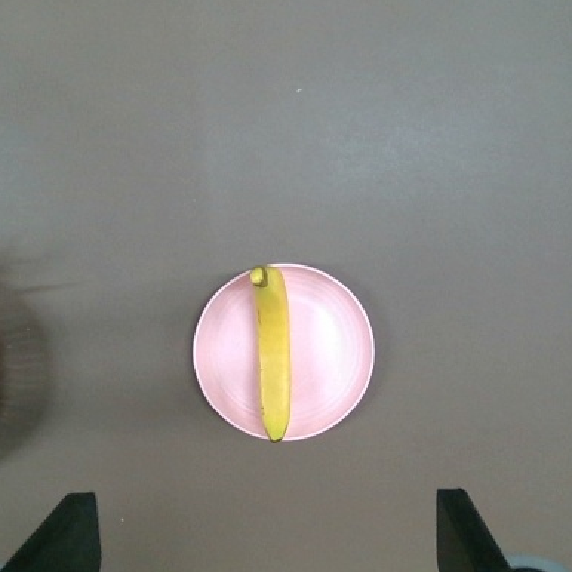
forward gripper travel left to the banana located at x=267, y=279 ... 16 in
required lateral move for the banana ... left
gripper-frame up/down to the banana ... up 1 in
